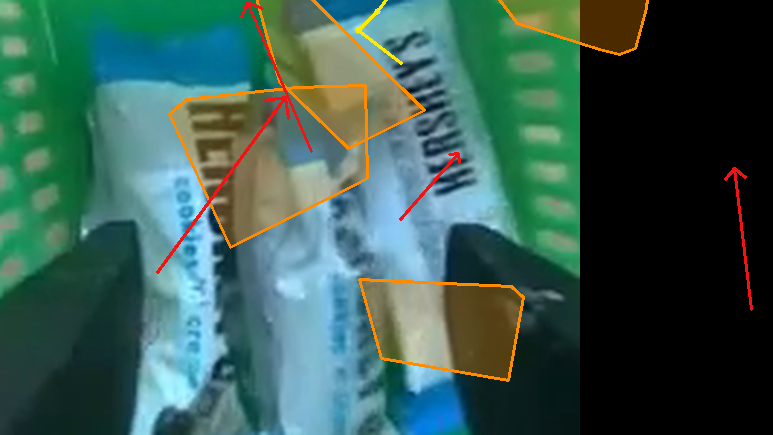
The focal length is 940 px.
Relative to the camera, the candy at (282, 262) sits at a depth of 6.6 in.
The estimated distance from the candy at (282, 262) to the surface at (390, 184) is 0.9 in.
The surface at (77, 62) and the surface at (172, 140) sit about 1.1 in from each other.
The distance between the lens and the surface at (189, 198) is 6.6 in.
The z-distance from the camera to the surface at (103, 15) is 7.0 in.
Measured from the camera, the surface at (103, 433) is 3.3 in away.
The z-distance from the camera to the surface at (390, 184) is 6.7 in.
